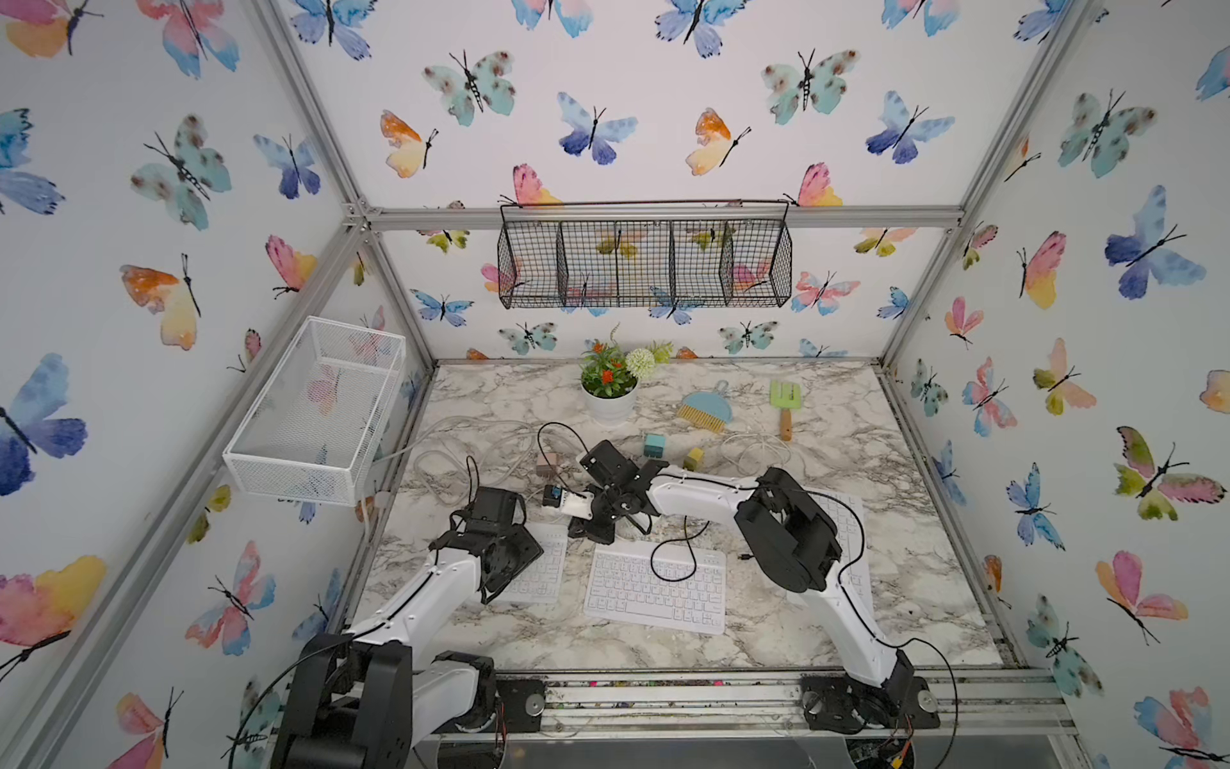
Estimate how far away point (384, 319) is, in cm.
108.4
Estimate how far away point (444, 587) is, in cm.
54.2
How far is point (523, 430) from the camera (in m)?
1.103
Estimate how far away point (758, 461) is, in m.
1.042
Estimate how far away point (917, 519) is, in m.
0.958
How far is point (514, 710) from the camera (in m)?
0.749
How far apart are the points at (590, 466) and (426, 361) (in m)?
0.672
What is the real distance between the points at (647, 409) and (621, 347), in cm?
18.5
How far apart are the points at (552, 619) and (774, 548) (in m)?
0.465
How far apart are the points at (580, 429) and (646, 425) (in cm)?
15.1
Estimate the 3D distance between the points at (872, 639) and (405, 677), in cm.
55.2
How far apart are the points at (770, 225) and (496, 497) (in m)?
0.718
